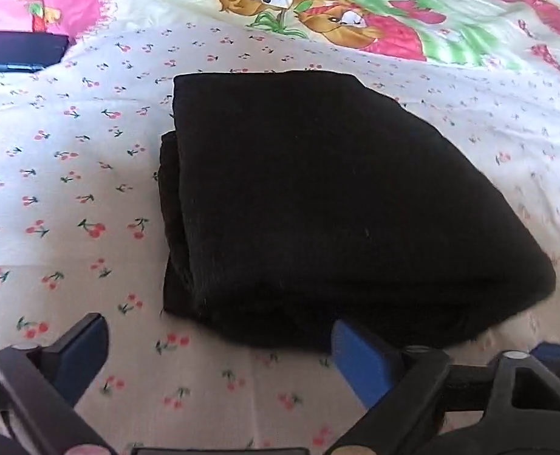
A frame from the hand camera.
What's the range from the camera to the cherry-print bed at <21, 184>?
approximately 28.4 cm

